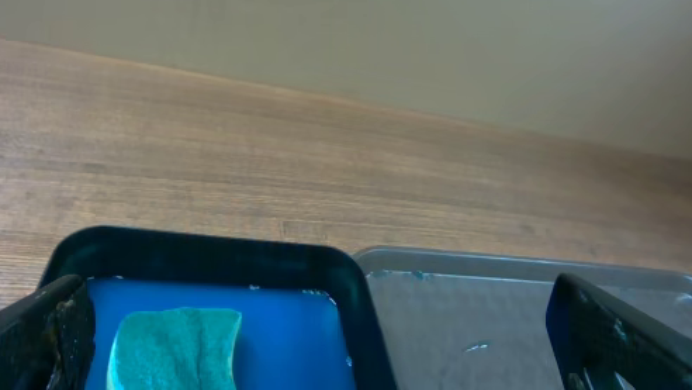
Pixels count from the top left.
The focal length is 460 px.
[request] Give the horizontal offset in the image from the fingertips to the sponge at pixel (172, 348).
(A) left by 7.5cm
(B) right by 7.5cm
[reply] A
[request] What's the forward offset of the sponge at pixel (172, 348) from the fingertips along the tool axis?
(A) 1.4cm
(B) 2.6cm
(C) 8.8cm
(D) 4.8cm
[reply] C
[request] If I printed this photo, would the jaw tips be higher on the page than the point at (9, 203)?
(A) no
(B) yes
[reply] A
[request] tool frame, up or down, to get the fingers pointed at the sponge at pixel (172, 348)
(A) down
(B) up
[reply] A
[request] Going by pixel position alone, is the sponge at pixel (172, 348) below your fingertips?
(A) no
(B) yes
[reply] B
